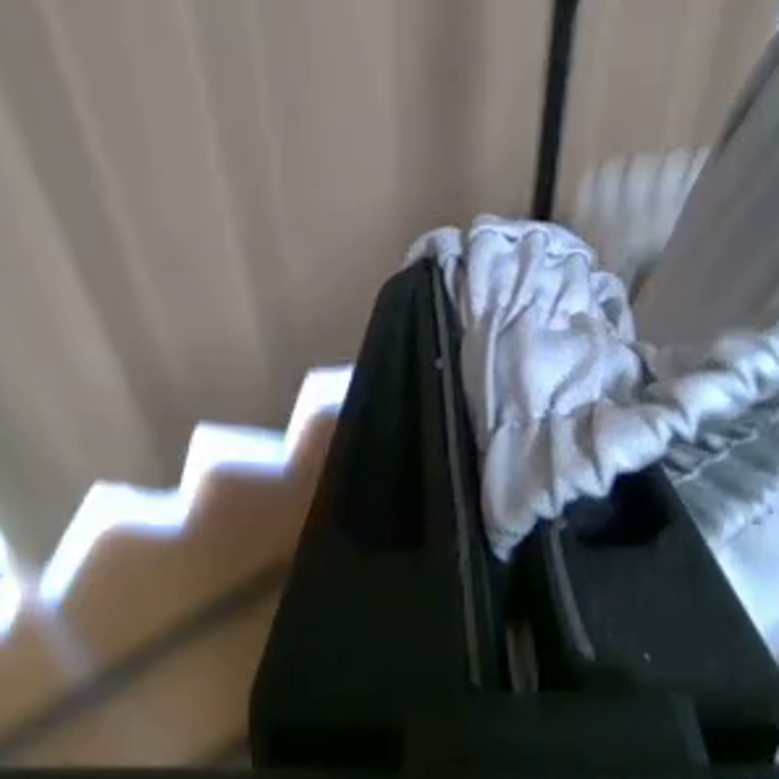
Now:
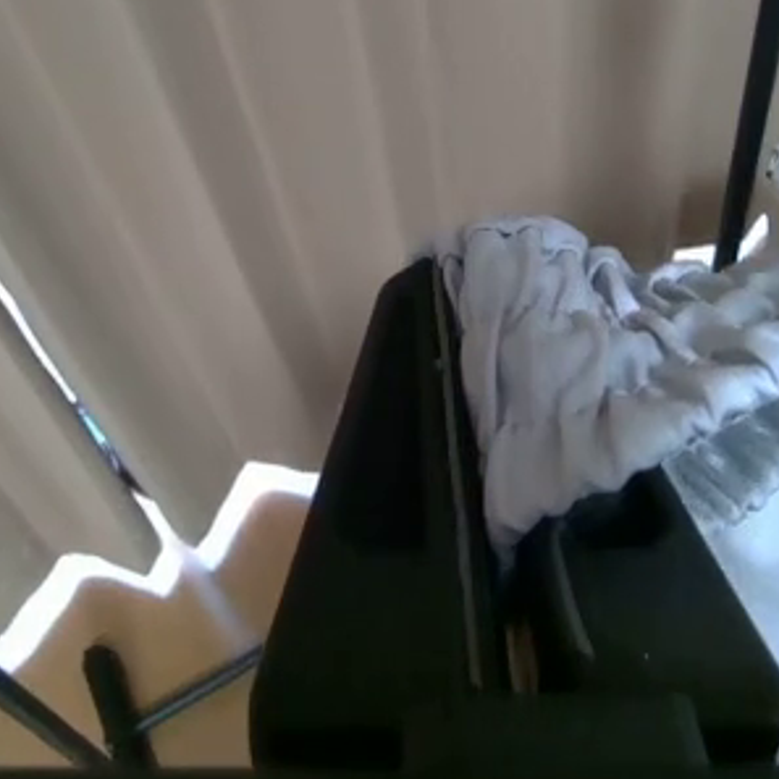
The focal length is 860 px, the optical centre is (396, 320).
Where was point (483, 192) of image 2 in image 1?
[321, 222]
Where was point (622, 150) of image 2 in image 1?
[448, 186]
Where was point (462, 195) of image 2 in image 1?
[302, 224]
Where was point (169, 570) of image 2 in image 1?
[6, 606]
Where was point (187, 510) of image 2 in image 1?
[28, 538]
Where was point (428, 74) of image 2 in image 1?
[267, 110]
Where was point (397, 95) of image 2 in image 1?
[237, 128]
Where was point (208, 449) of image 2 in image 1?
[50, 475]
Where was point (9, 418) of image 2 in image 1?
out of view
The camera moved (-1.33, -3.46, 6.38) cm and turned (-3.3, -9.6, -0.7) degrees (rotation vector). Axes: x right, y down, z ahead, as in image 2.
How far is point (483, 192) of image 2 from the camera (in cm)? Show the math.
In image 1: (321, 222)
Lens distortion: small
Without the rotation = (321, 222) rotated by (3.3, 9.6, 0.7) degrees = (467, 171)
Parallax in y = 171 - 192 = -21 px
Pixels from centre = 171 - 320 = -149 px
Depth = (focal length * move down - pixels from centre * move ahead) / parallax = (860 * (-3.46) - (-149) * 6.38) / (-21) = (-2975.6 - (-950.62)) / (-21) = -2024.98 / (-21) = 96.4 cm
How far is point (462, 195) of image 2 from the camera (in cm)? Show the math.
In image 1: (302, 224)
Lens distortion: small
Without the rotation = (302, 224) rotated by (3.3, 9.6, 0.7) degrees = (448, 174)
Parallax in y = 174 - 195 = -21 px
Pixels from centre = 174 - 320 = -146 px
Depth = (focal length * move down - pixels from centre * move ahead) / parallax = (860 * (-3.46) - (-146) * 6.38) / (-21) = (-2975.6 - (-931.48)) / (-21) = -2044.12 / (-21) = 97.3 cm
